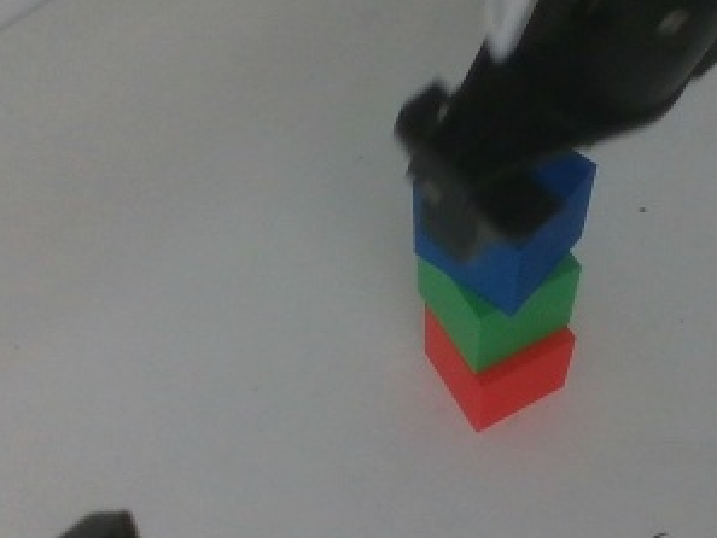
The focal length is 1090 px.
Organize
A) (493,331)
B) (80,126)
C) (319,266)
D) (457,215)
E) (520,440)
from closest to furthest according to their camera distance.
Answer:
(457,215)
(493,331)
(520,440)
(319,266)
(80,126)

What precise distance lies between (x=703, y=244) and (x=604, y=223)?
53 millimetres

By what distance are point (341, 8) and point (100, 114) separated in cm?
16.3

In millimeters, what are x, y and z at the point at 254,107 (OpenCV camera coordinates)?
(-61, -96, 658)

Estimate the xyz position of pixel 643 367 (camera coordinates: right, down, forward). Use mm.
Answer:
(139, 48, 525)

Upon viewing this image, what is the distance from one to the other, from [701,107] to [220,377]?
0.309 m

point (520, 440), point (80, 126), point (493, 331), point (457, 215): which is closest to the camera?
point (457, 215)

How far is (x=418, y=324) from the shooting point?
1.814 feet

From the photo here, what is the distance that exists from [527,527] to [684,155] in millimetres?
237

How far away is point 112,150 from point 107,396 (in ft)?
0.536

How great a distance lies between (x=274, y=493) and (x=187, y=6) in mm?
344

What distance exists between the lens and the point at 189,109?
66.1 cm

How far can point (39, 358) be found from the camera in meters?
0.569

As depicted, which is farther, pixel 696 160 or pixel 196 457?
pixel 696 160

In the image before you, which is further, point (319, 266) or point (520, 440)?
point (319, 266)

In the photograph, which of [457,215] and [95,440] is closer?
[457,215]

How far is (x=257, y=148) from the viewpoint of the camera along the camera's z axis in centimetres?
63.9

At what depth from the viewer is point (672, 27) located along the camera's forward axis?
27.6cm

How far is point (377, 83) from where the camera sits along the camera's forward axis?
660 mm

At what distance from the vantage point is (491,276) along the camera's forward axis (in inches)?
15.75

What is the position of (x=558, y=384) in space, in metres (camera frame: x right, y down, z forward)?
(0.095, 0.055, 0.511)

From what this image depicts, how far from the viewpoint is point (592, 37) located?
0.940 ft

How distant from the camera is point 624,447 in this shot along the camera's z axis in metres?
0.503
